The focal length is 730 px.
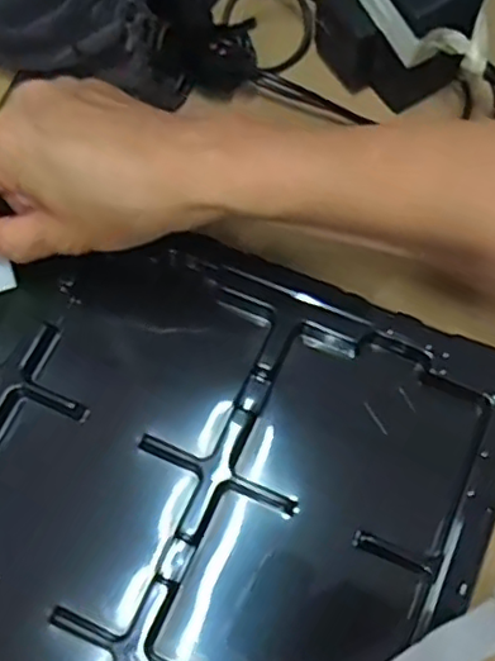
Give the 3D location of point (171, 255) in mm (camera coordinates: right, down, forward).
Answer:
(-38, -37, 360)

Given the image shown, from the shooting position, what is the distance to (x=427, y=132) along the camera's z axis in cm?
30.8

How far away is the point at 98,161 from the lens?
30.3 centimetres

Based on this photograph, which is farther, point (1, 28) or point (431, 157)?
point (1, 28)

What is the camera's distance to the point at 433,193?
0.300 m

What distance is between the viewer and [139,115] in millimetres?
317

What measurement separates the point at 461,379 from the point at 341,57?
0.205m

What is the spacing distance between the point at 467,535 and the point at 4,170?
0.250 meters

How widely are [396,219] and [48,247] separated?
156 millimetres

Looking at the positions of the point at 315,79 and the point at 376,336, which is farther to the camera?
the point at 315,79

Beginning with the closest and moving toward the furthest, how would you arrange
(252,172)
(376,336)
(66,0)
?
(252,172)
(376,336)
(66,0)

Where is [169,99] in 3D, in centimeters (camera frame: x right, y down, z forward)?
(-4.5, -13.1, 42.0)

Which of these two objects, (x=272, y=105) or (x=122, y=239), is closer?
(x=122, y=239)

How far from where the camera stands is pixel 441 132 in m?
0.307

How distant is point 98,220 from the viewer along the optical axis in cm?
31.2

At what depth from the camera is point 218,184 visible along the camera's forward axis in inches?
11.88

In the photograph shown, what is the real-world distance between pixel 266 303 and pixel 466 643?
0.561ft

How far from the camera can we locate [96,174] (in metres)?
0.303

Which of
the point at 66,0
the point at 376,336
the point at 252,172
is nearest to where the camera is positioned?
the point at 252,172

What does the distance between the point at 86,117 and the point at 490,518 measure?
24.3 cm

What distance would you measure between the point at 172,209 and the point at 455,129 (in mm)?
122

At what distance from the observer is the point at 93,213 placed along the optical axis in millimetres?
309

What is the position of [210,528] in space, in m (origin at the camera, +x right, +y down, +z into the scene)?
(-0.016, 0.087, 0.315)
